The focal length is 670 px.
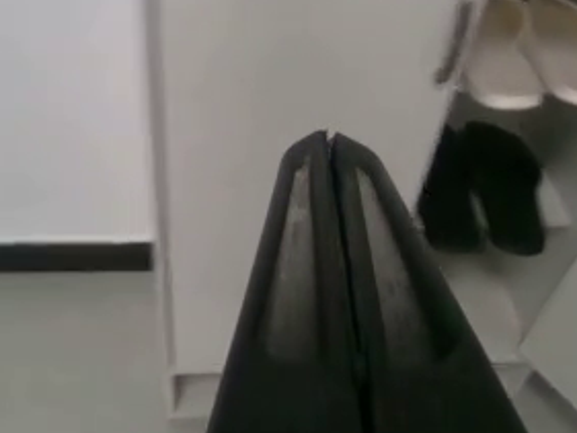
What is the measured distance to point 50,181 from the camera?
0.928 m

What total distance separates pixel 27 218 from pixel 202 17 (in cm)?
64.1

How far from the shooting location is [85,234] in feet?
3.335

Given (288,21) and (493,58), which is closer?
(288,21)

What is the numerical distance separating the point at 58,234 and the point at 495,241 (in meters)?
0.630

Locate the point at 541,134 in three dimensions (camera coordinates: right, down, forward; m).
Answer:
(0.318, -0.105, 0.854)

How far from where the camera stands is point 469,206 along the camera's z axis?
2.568 ft

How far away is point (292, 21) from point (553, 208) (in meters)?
0.486

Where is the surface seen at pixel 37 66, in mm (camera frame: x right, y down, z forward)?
(-297, -178, 784)

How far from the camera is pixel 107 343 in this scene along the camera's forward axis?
1001 millimetres

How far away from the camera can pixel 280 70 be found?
0.486 meters

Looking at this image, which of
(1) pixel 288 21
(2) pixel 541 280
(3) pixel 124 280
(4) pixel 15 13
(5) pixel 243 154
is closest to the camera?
(1) pixel 288 21

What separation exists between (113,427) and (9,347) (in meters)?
0.200

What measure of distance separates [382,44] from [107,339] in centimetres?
69.4

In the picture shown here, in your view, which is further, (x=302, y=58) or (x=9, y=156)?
(x=9, y=156)

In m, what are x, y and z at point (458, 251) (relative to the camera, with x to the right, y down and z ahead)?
(0.185, 0.037, 0.746)

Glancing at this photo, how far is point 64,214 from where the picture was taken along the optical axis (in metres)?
0.981

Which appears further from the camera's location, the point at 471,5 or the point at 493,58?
the point at 493,58

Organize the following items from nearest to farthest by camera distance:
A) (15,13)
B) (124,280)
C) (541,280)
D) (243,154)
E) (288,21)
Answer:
(288,21)
(243,154)
(15,13)
(541,280)
(124,280)

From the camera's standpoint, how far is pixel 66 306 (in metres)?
1.031

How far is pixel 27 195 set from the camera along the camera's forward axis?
94.5cm

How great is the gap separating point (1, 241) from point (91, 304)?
0.166 meters

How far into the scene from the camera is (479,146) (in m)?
0.827
